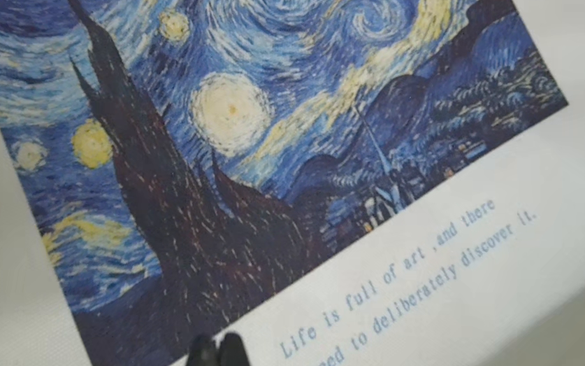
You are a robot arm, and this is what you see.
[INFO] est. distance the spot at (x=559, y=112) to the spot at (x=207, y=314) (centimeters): 19
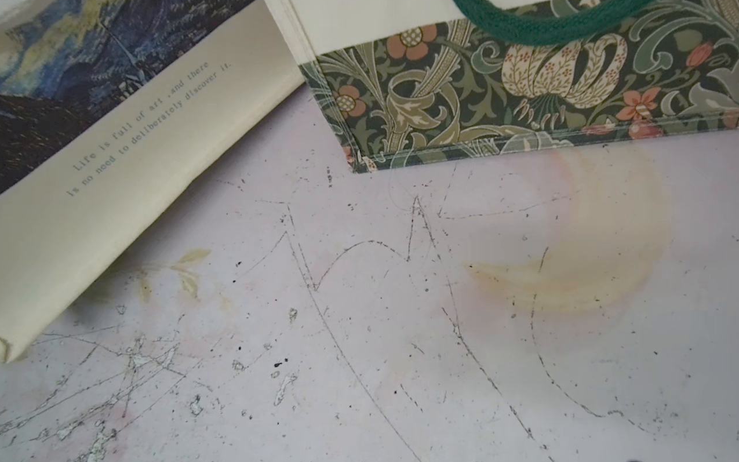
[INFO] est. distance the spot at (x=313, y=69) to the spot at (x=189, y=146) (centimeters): 16
